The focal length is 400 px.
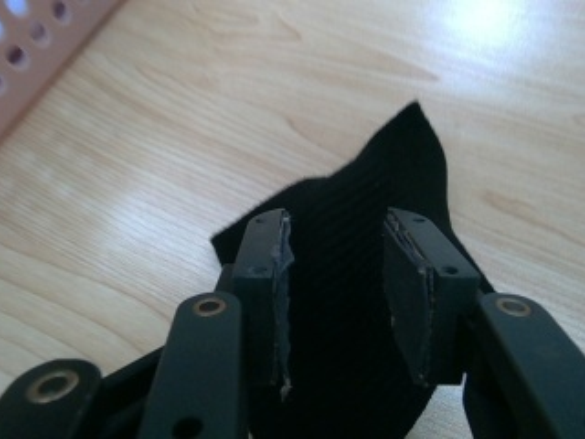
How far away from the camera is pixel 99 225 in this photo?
167 mm

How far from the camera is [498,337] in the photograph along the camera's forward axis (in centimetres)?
6.0

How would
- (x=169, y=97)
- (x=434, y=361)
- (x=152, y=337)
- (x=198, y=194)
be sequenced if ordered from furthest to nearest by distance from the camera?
(x=169, y=97) > (x=198, y=194) > (x=152, y=337) > (x=434, y=361)

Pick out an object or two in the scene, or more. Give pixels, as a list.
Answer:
- black ribbed sock [377, 192]

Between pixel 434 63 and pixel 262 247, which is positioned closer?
pixel 262 247

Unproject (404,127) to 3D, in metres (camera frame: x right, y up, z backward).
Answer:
(0.050, 0.041, -0.174)

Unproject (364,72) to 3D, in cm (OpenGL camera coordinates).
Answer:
(3.5, 7.2, -19.2)

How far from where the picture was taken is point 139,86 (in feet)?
0.637

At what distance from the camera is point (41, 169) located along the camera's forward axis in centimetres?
17.9

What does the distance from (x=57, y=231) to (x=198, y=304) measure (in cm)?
12.7

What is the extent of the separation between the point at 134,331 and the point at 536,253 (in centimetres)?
15.9

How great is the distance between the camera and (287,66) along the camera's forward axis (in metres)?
0.196

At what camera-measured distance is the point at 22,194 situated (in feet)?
0.571

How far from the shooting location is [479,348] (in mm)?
67

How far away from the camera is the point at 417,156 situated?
16.7 centimetres

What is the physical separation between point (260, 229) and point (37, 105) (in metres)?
0.161

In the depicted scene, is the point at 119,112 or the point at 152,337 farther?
the point at 119,112

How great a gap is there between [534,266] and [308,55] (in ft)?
0.460
